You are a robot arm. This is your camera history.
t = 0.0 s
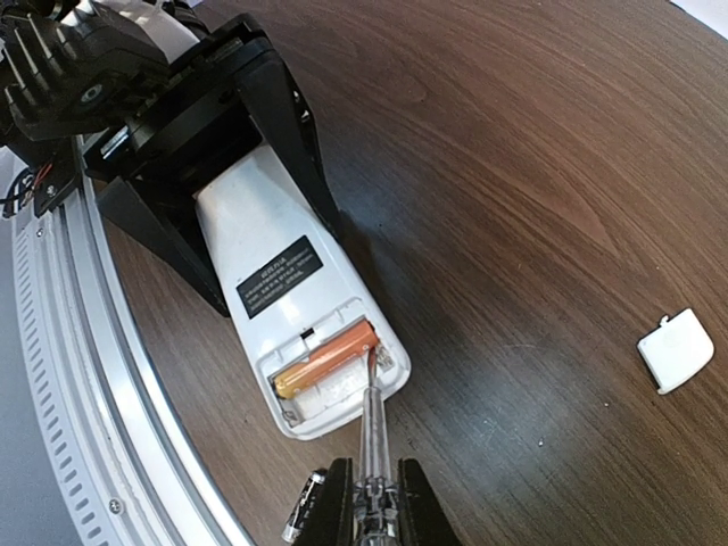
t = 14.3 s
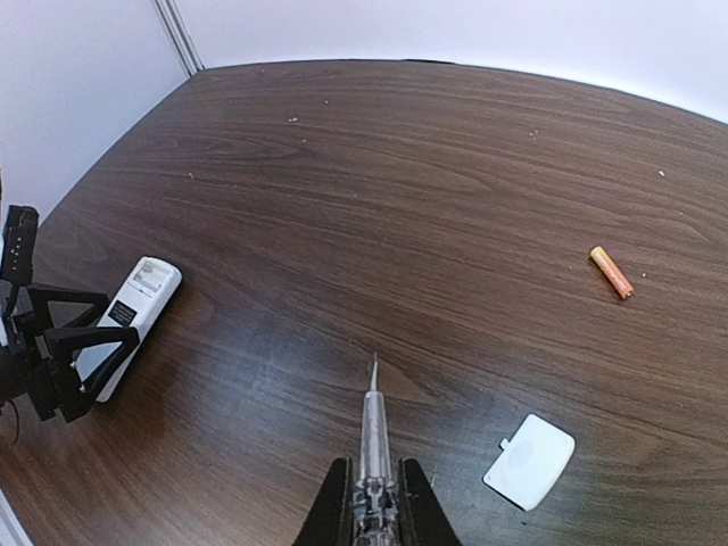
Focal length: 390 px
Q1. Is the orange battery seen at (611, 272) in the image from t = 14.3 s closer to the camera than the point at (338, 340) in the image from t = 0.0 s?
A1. nope

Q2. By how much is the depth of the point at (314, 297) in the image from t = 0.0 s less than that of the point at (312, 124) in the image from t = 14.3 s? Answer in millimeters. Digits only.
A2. 285

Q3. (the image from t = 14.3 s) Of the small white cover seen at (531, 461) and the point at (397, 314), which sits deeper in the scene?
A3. point at (397, 314)

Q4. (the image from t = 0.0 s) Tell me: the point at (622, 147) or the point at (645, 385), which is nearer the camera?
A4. point at (645, 385)

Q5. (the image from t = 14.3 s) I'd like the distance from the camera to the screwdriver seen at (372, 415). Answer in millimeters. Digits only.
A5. 108

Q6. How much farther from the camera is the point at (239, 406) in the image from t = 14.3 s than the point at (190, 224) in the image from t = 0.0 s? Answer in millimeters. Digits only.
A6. 70

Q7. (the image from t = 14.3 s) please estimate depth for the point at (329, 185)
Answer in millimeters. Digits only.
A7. 352

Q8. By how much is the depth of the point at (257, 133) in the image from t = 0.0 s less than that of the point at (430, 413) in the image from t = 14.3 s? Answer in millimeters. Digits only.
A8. 34

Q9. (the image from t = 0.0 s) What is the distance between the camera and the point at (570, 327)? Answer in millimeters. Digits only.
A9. 192

